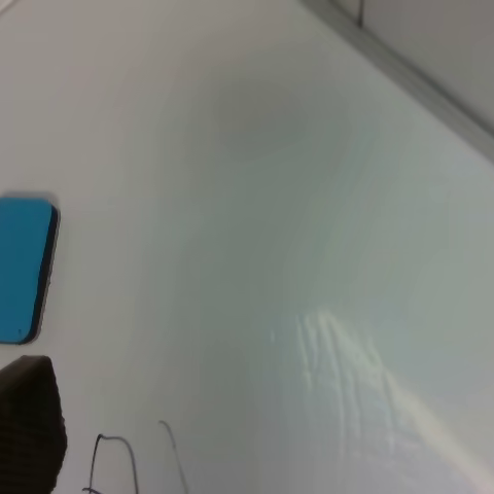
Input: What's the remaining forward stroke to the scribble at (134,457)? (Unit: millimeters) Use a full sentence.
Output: The approach depth from the fingertips to the scribble at (134,457) is about 248 millimeters.
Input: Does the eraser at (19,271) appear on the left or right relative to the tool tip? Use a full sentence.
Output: Aligning the TCP with the eraser at (19,271) requires a shift to the left.
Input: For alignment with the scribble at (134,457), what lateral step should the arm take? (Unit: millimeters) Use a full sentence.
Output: Measured sideways from the fingers, the position of the scribble at (134,457) is 118 millimeters to the left.
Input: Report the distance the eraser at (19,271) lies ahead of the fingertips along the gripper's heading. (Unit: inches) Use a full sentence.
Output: The axial distance from the jaws to the eraser at (19,271) is 13.3 inches.
